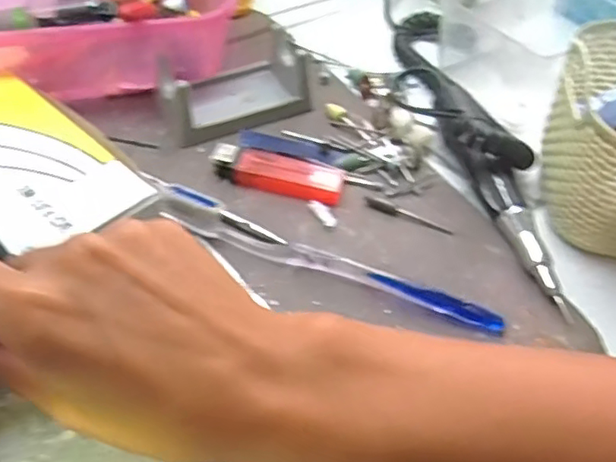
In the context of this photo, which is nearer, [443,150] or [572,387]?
[572,387]

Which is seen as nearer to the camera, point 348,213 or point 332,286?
point 332,286

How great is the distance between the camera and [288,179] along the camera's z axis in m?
0.361

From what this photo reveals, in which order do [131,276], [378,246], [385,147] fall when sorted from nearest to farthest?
1. [131,276]
2. [378,246]
3. [385,147]

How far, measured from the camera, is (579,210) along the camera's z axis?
0.327m

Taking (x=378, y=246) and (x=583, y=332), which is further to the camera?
(x=378, y=246)

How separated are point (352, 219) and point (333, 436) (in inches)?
6.55

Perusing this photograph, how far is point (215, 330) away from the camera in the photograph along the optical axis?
207 mm

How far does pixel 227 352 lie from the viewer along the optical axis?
0.674 ft

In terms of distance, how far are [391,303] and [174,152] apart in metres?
0.169

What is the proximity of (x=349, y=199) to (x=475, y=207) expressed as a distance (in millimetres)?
74

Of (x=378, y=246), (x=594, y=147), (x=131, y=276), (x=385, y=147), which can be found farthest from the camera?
(x=385, y=147)

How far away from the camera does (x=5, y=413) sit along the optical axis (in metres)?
0.259

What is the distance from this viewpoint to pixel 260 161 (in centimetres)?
36.5

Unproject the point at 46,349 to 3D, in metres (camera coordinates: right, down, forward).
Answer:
(-0.083, 0.037, 0.187)

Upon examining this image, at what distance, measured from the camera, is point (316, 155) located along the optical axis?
0.384 metres

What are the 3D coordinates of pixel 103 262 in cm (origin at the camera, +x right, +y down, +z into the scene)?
(-6.8, 1.1, 19.9)

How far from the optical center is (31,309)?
0.188 m

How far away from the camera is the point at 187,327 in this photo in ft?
0.668

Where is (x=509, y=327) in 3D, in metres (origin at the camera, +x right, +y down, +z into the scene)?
(0.101, 0.049, 0.310)

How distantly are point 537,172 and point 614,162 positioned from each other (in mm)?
83

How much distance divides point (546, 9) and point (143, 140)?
0.311m

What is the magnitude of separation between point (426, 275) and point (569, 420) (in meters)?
0.130
